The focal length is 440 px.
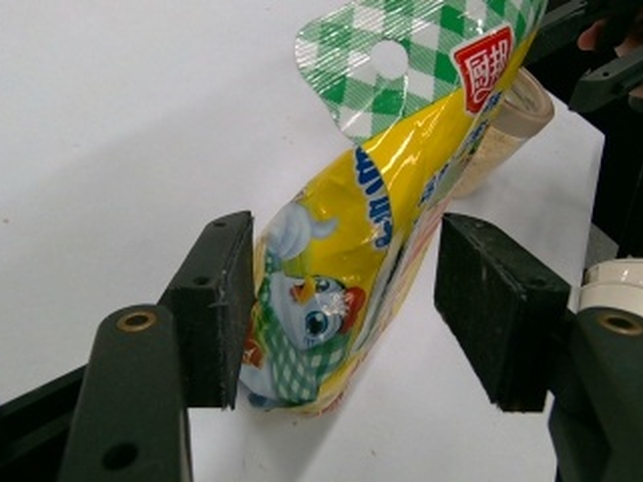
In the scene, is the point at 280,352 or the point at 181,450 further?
the point at 280,352

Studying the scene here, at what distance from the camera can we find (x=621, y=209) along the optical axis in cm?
139.7

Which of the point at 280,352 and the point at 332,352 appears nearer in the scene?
the point at 332,352

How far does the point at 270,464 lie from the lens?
0.20 meters

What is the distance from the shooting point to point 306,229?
0.536 feet

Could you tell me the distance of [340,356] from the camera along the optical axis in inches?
6.07

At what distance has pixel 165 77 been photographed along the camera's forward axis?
309 millimetres

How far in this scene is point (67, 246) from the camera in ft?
0.70

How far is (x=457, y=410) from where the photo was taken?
0.854ft

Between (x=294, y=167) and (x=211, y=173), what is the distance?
0.205 feet

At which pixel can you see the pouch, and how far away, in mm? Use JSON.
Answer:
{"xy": [350, 250], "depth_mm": 151}

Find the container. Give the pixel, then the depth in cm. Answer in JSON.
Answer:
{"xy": [511, 115], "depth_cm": 29.9}

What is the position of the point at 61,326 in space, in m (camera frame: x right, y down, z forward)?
(-0.119, 0.039, 0.194)

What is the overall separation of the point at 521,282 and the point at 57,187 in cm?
23.6

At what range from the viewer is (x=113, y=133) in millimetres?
263

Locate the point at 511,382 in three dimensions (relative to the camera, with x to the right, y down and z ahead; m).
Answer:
(0.035, 0.026, 0.081)

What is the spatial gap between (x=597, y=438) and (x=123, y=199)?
239mm

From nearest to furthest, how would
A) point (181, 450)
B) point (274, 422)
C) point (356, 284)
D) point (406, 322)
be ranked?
point (181, 450)
point (356, 284)
point (274, 422)
point (406, 322)

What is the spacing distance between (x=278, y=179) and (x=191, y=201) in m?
0.07
